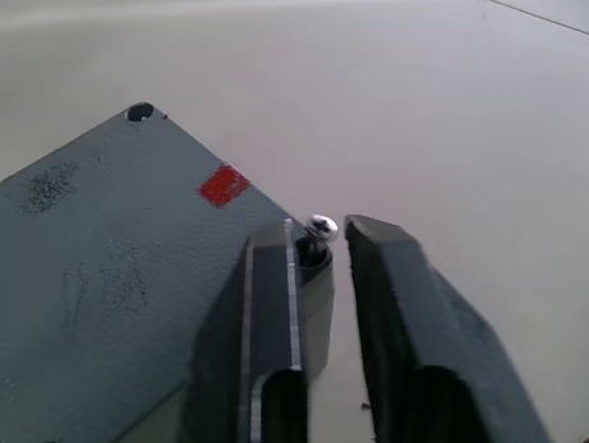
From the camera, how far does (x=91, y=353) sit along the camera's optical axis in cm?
9.1

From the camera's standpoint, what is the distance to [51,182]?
0.388ft

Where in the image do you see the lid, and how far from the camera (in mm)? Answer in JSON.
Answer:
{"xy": [99, 270], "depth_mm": 103}

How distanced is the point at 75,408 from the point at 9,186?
0.06 meters

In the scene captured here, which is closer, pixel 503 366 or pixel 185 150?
pixel 503 366

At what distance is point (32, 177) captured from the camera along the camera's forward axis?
0.392 feet

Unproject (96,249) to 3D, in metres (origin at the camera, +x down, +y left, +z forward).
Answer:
(0.006, 0.043, 0.106)

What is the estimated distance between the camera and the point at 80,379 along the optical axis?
0.09 metres

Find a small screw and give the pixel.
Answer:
(320, 225)

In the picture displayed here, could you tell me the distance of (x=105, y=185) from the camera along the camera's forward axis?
0.12 m

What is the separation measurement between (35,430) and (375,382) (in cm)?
5.8

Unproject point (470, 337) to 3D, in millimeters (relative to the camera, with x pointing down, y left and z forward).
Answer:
(15, -23, 68)

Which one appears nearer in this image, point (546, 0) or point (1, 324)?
point (1, 324)

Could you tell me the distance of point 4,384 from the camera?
0.289 ft

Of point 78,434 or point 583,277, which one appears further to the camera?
point 583,277

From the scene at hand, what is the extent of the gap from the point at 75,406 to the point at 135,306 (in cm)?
2.1

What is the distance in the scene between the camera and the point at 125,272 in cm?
10.2

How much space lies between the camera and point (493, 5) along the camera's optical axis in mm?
247
